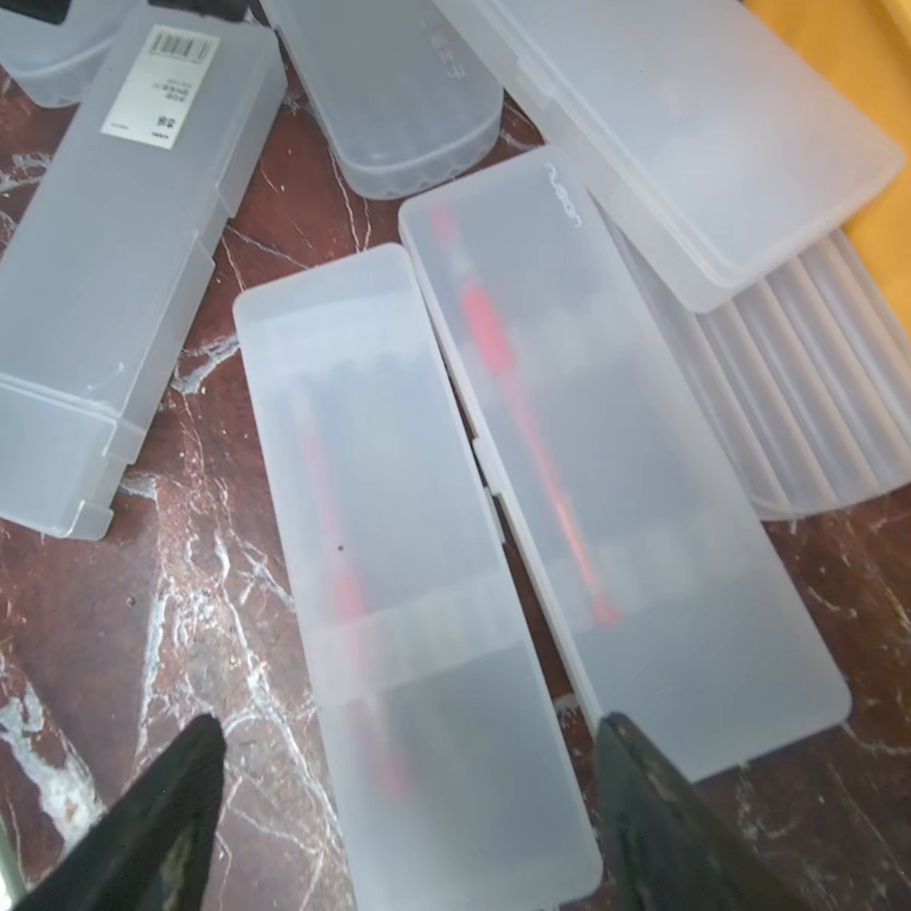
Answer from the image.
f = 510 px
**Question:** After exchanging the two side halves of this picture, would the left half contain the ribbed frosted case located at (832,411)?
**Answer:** yes

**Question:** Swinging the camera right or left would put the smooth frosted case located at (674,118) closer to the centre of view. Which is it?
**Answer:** right

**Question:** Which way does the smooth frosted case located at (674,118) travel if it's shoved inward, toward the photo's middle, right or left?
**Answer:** left

